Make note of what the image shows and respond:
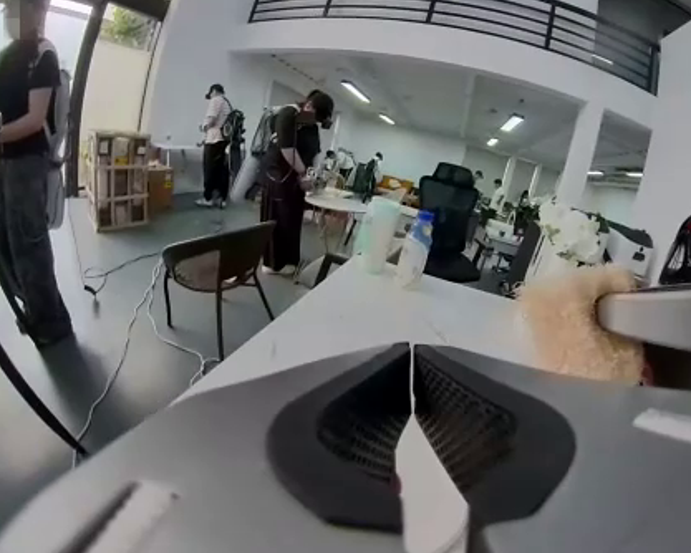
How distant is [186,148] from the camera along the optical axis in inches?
119.16

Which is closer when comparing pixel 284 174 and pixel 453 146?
pixel 284 174

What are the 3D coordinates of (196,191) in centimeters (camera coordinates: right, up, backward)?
(-230.2, 117.4, -352.9)

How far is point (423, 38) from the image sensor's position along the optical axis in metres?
2.040

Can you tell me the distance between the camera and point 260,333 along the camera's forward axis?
412 millimetres

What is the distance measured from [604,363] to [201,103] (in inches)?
180.87

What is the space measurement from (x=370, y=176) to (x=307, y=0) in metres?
3.161

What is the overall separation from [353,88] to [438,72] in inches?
69.20

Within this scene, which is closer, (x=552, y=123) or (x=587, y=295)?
(x=587, y=295)

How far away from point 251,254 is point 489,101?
4196 mm

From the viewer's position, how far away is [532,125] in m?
3.002

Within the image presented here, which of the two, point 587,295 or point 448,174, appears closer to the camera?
point 587,295

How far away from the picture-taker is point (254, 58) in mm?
3420

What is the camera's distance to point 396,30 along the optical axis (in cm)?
211.5

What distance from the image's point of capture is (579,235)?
0.318 meters

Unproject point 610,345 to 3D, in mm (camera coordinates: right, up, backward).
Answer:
(162, -55, -106)

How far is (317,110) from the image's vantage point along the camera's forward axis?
156.7 centimetres

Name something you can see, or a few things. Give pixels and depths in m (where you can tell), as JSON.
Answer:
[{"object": "scrubber", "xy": [584, 322], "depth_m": 0.116}, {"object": "thin white wedge", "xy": [434, 509]}]
